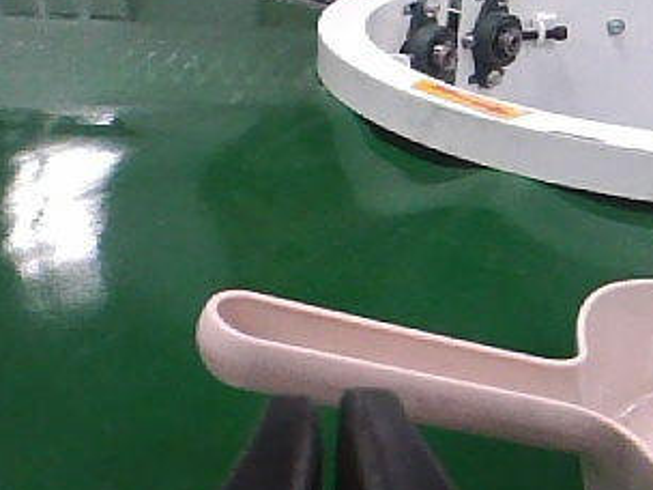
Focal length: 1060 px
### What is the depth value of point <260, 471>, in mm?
163

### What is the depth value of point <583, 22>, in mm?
1144

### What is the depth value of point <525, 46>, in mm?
1128

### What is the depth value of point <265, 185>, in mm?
638

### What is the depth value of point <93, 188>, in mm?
624

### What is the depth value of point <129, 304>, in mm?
499

